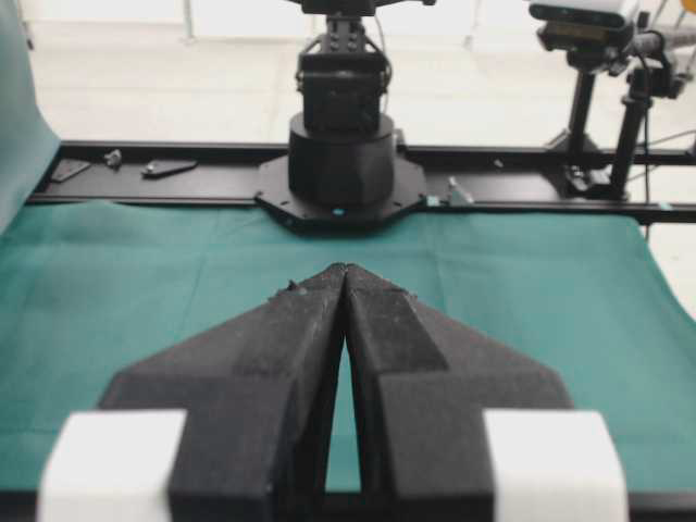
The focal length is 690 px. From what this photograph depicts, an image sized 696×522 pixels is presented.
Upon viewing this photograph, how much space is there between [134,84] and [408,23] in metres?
1.331

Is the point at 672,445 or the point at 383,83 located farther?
the point at 383,83

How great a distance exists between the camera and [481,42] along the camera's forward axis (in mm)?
3431

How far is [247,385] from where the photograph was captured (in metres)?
0.060

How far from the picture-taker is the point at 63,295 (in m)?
0.568

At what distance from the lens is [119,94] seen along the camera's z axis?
2734mm

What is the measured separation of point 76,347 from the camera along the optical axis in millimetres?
516

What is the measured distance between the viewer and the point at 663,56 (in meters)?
0.777

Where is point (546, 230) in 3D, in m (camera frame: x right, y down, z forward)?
(0.215, -0.027, 0.704)

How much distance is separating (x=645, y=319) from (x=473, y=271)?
15.2cm

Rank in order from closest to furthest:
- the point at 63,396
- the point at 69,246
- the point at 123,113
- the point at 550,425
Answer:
the point at 550,425
the point at 63,396
the point at 69,246
the point at 123,113

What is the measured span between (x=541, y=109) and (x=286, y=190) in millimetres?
2443

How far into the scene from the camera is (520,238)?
68.9cm

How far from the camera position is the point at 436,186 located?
0.791 meters

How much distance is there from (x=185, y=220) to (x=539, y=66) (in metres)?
2.975

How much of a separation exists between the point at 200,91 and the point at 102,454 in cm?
286.2

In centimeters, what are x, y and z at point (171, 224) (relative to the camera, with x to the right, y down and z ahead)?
(-16.0, -3.2, 67.3)

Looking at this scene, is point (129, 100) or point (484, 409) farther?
point (129, 100)

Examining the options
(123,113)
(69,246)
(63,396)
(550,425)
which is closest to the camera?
(550,425)

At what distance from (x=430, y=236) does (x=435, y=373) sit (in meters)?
0.621

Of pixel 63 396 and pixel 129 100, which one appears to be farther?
pixel 129 100

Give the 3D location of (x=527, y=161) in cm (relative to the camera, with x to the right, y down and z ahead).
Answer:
(23.7, -11.8, 85.3)

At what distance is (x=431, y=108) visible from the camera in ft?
9.372
